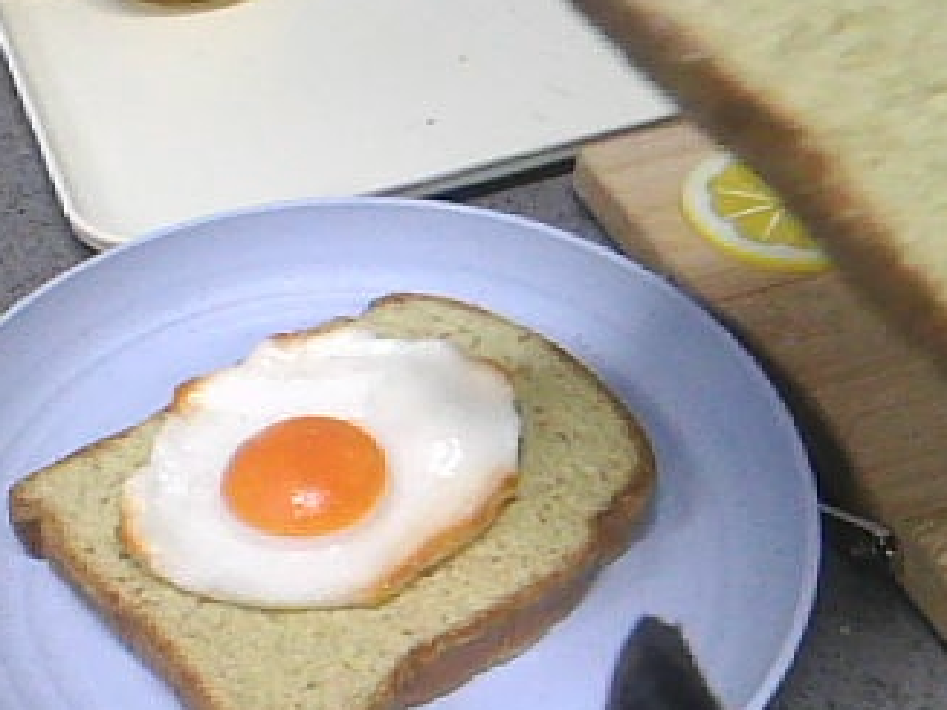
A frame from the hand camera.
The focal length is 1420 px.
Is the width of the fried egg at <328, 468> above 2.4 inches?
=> yes
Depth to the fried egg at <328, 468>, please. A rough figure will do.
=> 13 inches
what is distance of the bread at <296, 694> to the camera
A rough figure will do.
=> 12 inches
